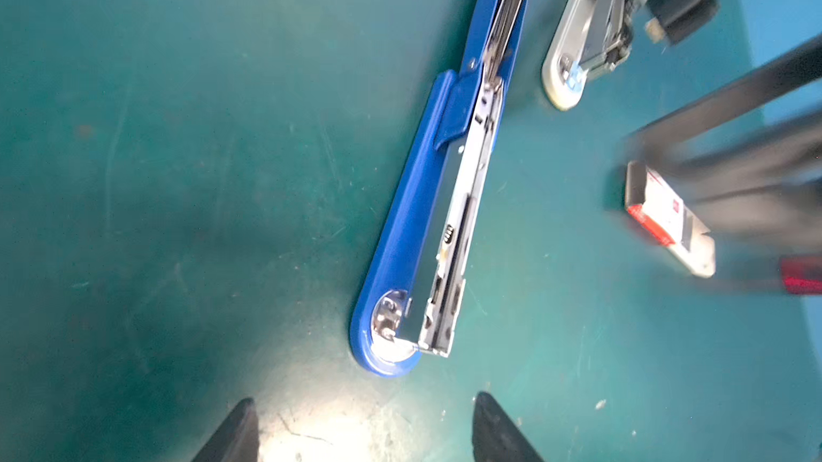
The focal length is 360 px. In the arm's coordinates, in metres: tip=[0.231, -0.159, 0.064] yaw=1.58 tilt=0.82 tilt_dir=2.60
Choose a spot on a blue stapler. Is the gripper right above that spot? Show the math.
Blue stapler: pixel (412, 293)
Going straight down, the gripper lands at: (291, 370)
Offset right in the image ≈ 0.041 m
Offset up in the image ≈ 0.027 m
Image right, in the arm's axes = (cos(yaw), sin(yaw)) = (cos(1.58), sin(1.58)) = (-0.009, 1.000)
Image up, in the arm's axes = (-sin(yaw), cos(yaw)) = (-1.000, -0.009)
Move = offset right * image right + offset up * image up = 0.041 * (-0.009, 1.000) + 0.027 * (-1.000, -0.009) = (-0.027, 0.041) m
Goal = tip + move = (0.231, -0.159) + (-0.027, 0.041) = (0.204, -0.118) m
Length of the move = sqrt((-0.027)^2 + 0.041^2) = 0.049 m
Lined up (within 0.02 m)? 0.049 >= 0.02, so no
